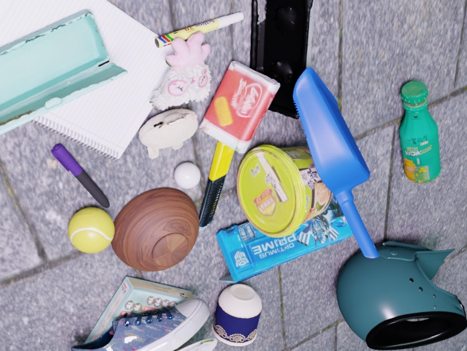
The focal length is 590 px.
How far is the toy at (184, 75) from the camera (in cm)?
79.2
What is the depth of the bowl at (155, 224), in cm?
91.9
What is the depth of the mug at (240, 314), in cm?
110.4
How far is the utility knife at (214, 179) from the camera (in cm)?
94.9
